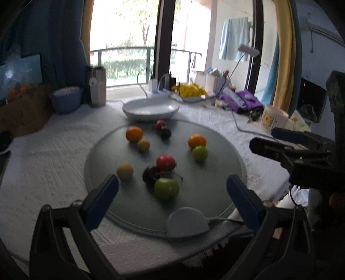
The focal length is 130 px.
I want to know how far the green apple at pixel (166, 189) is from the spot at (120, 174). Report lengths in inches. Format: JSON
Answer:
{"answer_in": 2.9}
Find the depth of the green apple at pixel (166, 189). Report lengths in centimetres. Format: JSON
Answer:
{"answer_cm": 15.7}
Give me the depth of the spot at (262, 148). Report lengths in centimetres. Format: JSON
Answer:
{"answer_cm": 11.6}
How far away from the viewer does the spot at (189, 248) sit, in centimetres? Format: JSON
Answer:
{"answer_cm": 11.3}
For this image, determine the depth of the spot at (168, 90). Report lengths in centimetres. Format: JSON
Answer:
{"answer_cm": 58.2}
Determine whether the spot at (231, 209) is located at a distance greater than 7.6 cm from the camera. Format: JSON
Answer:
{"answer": true}
